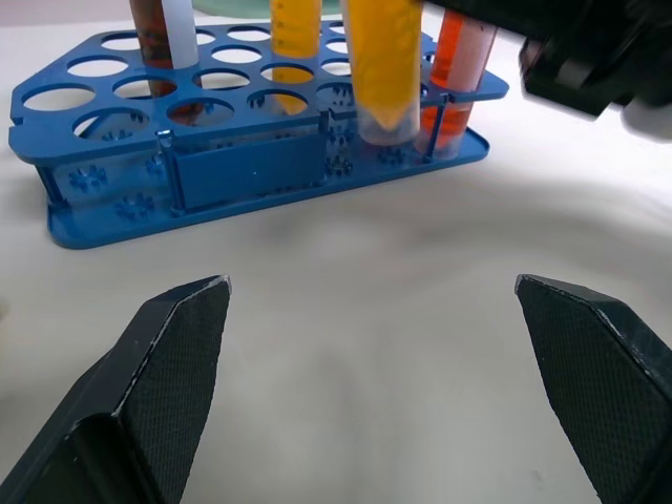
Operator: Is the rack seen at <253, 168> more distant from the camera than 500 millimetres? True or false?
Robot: False.
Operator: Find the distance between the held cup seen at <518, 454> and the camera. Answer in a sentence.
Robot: No held cup in view, so I can't say.
